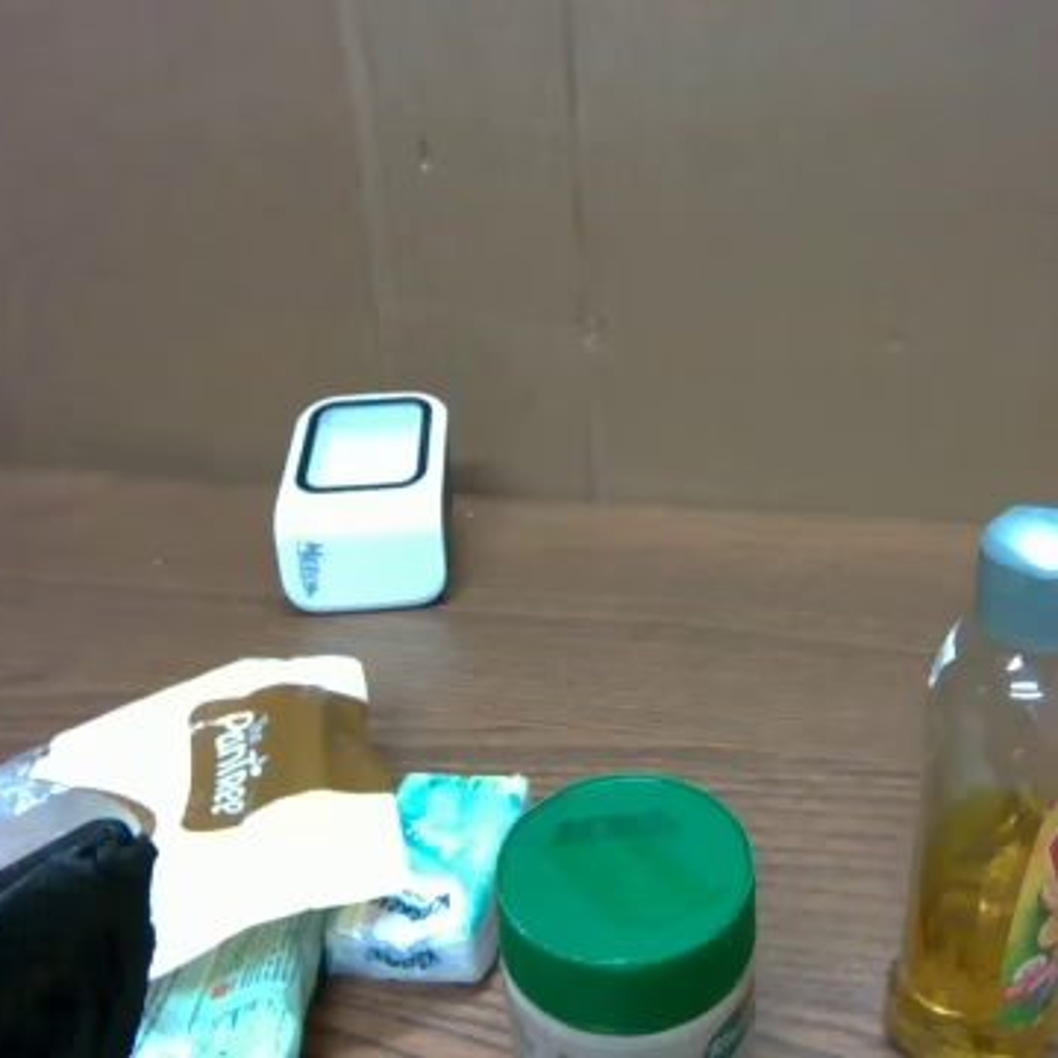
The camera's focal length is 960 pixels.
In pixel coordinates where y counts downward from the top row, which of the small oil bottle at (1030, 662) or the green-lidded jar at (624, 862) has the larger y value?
the green-lidded jar

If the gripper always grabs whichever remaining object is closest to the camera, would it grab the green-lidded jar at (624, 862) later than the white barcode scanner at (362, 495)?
no

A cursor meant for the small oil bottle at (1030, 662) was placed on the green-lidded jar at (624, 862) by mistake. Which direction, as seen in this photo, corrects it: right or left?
right

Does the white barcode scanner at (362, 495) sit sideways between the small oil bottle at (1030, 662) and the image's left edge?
yes

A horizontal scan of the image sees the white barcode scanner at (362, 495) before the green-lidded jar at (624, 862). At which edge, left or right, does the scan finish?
right

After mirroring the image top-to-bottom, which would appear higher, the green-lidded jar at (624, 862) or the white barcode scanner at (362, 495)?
the green-lidded jar

